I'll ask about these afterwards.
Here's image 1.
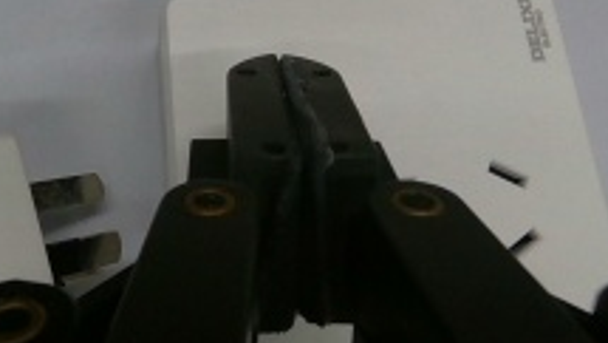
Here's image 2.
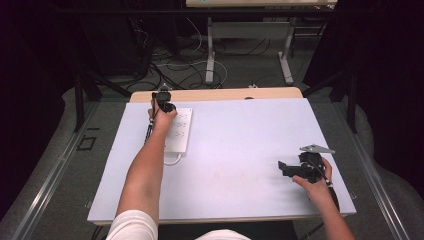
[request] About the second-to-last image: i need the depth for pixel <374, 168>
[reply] About 8.0 cm.
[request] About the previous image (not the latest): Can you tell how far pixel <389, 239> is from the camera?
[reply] About 7.1 cm.
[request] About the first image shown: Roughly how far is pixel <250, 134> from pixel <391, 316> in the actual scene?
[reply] About 2.9 cm.
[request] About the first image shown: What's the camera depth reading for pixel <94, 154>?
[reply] About 13.5 cm.
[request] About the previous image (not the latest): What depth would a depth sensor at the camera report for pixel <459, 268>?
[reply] About 6.7 cm.
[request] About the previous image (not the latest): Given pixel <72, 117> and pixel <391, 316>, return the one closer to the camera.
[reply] Pixel <391, 316>.
